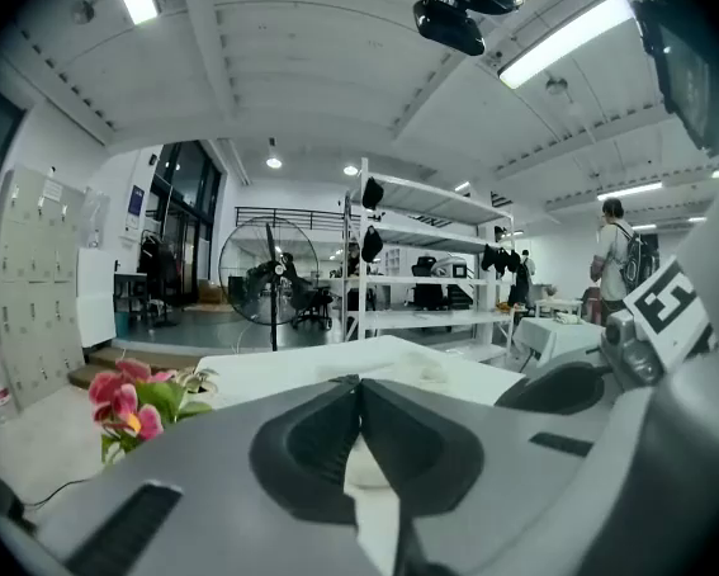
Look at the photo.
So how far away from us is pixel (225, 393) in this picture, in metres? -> 0.301
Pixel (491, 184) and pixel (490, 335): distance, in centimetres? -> 243.3
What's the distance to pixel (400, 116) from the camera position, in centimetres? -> 173.5
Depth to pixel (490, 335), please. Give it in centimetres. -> 245.2
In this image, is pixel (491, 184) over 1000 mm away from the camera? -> Yes
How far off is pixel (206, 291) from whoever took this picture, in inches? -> 170.6
